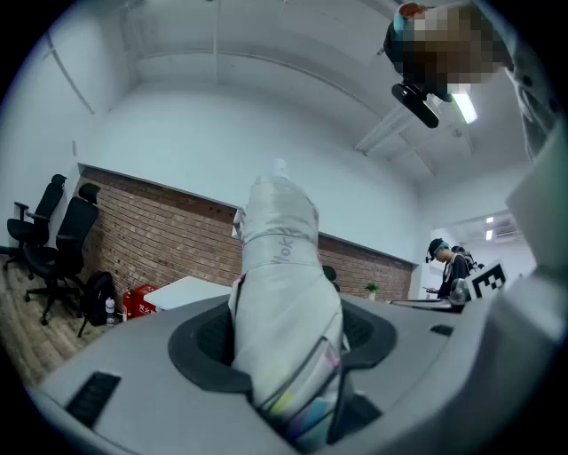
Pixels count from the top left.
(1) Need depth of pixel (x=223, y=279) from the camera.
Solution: About 108 cm.
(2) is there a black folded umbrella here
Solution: No.
